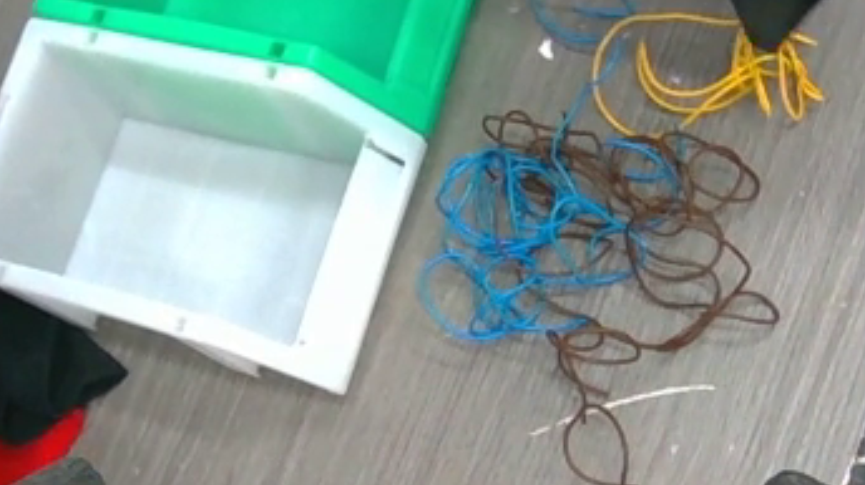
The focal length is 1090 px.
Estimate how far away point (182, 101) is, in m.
0.503
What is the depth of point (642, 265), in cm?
47.6
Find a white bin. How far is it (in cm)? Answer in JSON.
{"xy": [189, 182], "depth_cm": 53.4}
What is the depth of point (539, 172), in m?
0.495
